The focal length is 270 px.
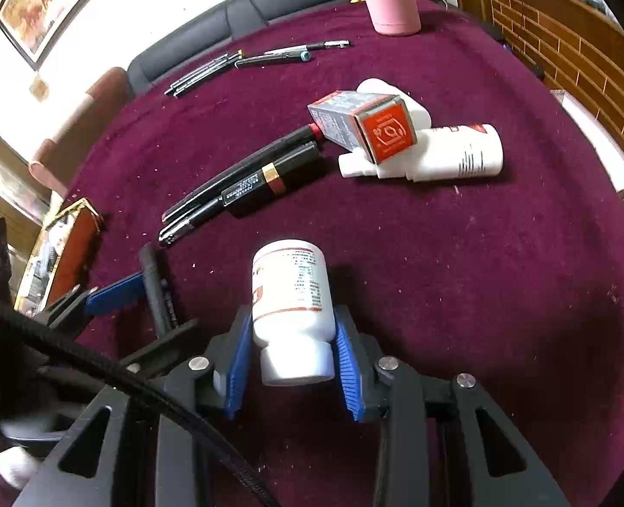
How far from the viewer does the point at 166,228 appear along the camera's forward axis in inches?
7.81

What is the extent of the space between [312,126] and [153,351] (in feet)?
0.60

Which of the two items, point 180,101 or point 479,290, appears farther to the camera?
point 180,101

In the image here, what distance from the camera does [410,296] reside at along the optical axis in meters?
0.12

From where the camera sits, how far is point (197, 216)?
192mm

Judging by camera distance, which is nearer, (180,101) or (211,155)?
(211,155)

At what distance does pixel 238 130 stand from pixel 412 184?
0.19 meters

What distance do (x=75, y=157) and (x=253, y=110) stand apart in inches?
59.09

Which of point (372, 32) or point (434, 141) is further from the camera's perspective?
point (372, 32)

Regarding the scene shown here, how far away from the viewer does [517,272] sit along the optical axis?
0.355ft

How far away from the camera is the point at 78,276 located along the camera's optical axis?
0.23 meters

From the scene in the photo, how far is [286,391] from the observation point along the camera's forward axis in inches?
4.84

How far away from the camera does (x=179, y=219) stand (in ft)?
0.65

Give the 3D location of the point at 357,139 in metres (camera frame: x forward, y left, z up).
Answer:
(0.126, -0.024, 0.058)

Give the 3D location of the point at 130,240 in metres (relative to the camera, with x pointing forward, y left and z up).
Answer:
(0.230, 0.188, 0.013)

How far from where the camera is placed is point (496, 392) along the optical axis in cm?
8.9

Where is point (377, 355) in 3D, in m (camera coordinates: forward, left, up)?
(0.086, -0.023, -0.035)

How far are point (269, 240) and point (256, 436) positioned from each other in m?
0.12

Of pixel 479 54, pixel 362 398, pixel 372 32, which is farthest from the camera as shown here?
pixel 372 32

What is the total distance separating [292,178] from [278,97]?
0.474 ft

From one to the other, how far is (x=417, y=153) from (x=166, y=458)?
0.534ft

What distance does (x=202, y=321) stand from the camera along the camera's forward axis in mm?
158

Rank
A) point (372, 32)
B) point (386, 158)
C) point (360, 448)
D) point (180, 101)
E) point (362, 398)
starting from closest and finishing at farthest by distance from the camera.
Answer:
point (362, 398), point (360, 448), point (386, 158), point (372, 32), point (180, 101)
